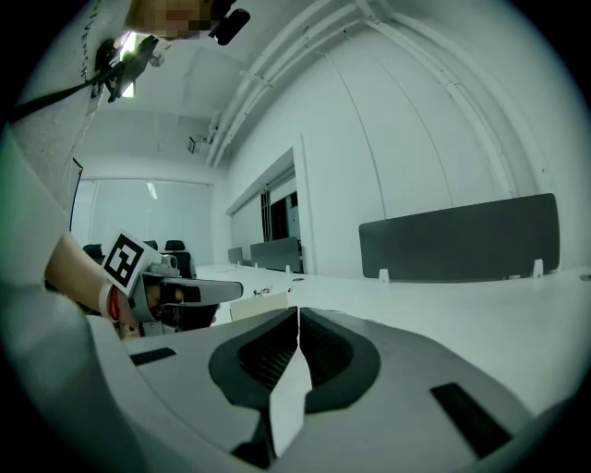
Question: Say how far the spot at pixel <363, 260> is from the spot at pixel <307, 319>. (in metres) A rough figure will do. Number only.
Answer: 0.56

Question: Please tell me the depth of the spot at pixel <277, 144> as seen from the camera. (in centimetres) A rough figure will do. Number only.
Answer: 129

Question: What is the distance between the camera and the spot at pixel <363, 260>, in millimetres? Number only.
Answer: 577

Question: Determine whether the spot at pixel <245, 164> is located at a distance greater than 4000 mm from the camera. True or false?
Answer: False.

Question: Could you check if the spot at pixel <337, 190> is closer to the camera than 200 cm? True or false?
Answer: True.

